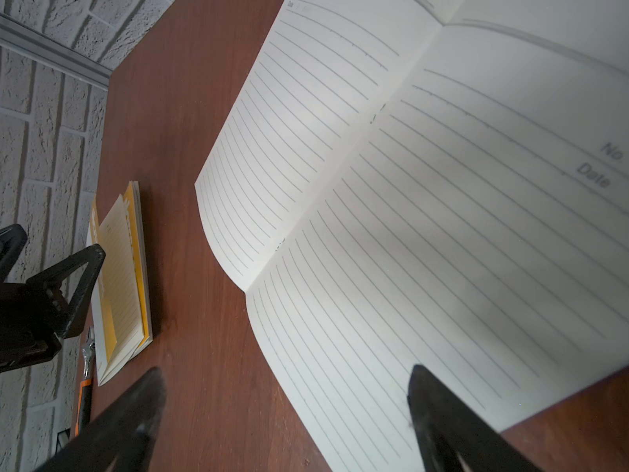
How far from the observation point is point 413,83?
0.468 ft

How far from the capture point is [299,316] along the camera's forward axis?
17.5 centimetres

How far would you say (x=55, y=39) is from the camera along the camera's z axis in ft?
1.527

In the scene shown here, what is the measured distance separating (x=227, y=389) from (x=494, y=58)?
266mm

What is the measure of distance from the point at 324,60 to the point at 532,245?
0.150m

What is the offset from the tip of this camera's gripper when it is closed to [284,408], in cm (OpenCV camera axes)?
(-1.3, 6.2, 8.8)

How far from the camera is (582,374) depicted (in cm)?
10.6

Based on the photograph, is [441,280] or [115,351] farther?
[115,351]

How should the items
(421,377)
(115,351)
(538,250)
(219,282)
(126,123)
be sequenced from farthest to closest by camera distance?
(126,123)
(115,351)
(219,282)
(538,250)
(421,377)

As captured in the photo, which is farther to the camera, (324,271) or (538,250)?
(324,271)

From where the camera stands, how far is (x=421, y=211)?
0.450ft

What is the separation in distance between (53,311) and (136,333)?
7.9 cm

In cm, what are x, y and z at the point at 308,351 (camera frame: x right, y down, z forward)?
(-0.5, 6.9, 17.0)

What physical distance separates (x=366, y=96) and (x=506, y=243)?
10.1 centimetres

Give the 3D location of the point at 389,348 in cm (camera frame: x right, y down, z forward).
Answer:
(3.8, 5.5, 14.3)

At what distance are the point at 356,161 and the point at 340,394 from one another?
127 millimetres

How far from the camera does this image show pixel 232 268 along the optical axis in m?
0.218

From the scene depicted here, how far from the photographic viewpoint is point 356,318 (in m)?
0.153

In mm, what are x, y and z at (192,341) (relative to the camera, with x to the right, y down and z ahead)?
(-122, 97, 253)

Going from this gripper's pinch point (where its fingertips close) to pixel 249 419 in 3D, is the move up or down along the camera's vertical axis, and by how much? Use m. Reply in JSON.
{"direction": "down", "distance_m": 0.082}

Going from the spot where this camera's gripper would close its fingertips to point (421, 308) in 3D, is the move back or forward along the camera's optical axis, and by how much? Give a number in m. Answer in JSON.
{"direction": "forward", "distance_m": 0.040}

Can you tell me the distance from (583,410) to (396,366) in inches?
2.57

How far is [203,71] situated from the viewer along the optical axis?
0.928ft

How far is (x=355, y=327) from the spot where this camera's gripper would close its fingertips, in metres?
0.066

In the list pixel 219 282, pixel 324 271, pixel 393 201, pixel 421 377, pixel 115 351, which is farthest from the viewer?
pixel 115 351

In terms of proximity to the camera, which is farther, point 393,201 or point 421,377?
point 393,201

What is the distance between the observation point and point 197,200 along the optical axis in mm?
261
